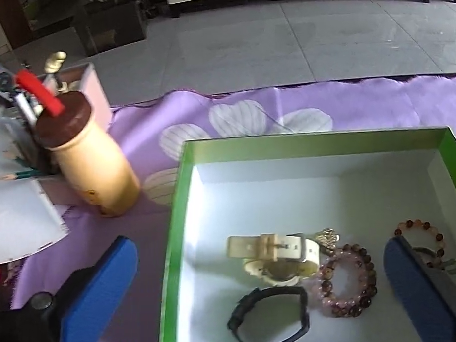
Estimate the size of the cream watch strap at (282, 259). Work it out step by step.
Physical size: about 6.3 cm
Endpoints: (241, 258), (319, 261)
Apparent size = sqrt((319 - 241)^2 + (261 - 258)^2) = 78 px
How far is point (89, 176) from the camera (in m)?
0.270
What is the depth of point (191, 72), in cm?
127.2
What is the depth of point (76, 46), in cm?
159.1
